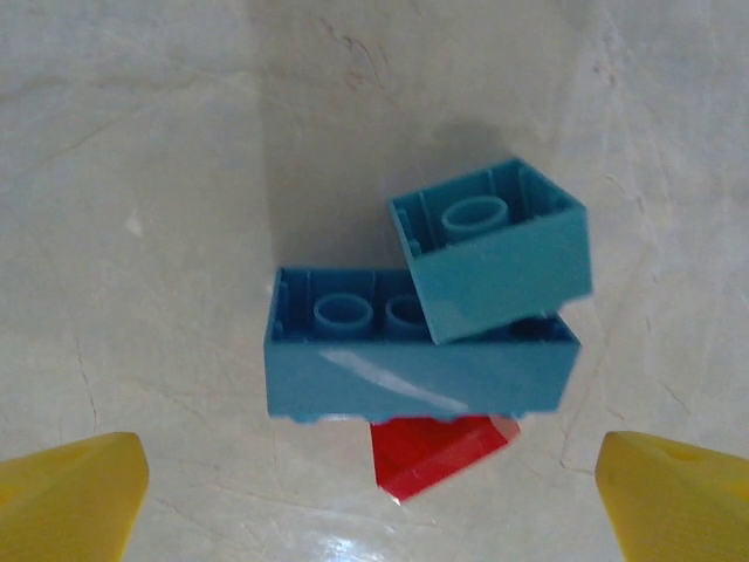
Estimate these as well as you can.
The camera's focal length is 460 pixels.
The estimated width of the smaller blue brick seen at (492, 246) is 1.2 in.
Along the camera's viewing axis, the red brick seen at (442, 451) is 4.2 in out.
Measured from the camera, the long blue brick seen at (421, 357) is 3.5 in away.
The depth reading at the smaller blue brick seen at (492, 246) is 3.1 in.
